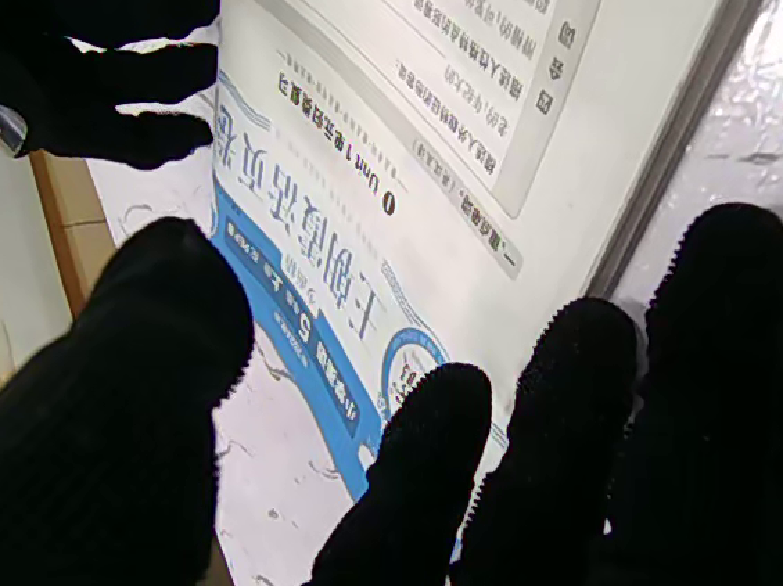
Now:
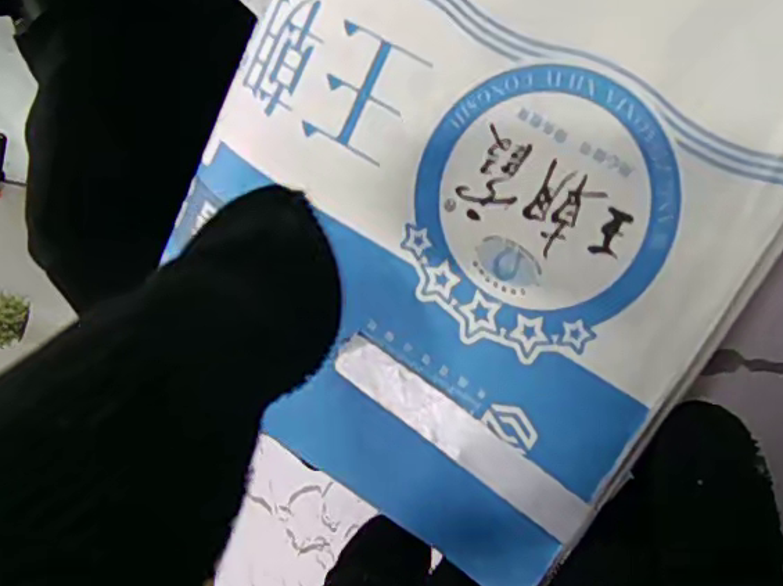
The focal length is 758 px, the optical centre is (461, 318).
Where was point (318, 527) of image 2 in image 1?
hidden
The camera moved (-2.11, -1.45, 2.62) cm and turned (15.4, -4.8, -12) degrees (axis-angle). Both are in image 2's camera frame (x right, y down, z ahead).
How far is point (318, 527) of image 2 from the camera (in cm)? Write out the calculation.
Match in image 1: hidden, so can't triangulate
Depth by eye ≈ 30.9 cm
